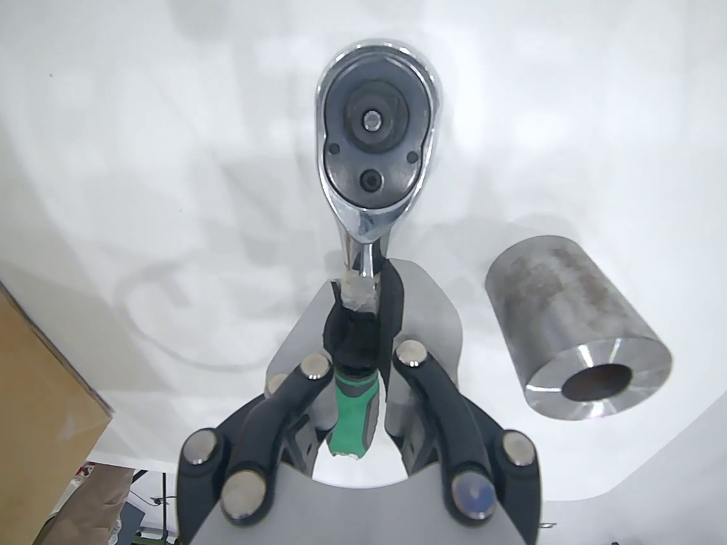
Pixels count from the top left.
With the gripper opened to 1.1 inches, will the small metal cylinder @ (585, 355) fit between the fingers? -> no
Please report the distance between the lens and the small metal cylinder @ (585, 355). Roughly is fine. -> Estimated at 8 centimeters.
